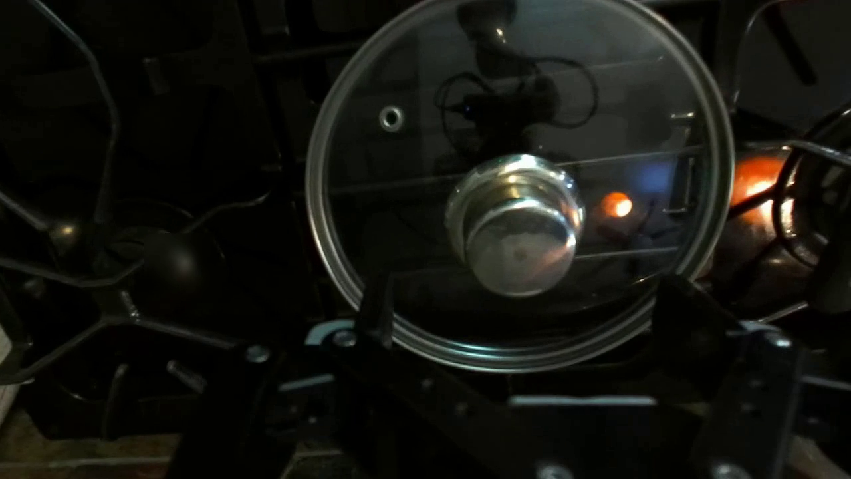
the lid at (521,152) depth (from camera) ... 0.236 m
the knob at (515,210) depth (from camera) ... 0.201 m
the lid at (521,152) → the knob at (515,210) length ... 0.047 m
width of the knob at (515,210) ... 0.061 m
